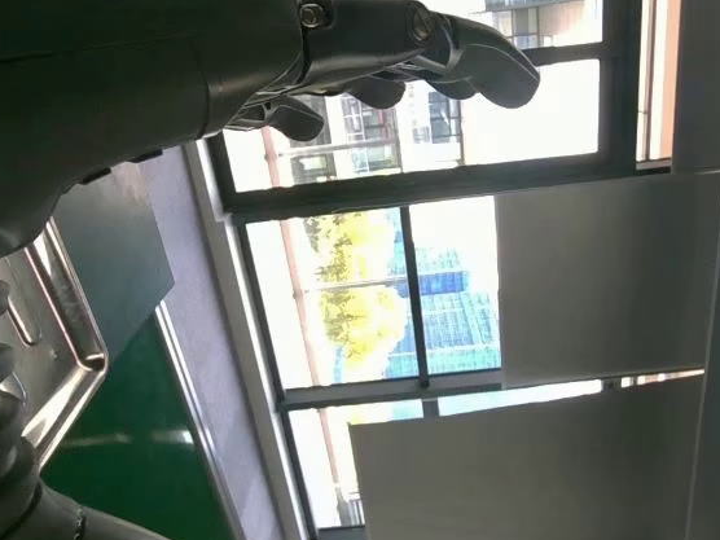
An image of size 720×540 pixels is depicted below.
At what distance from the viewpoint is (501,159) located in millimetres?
3174

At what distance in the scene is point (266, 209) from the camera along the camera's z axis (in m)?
3.360

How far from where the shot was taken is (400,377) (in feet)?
12.871

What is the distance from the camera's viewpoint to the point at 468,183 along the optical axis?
3.237 m
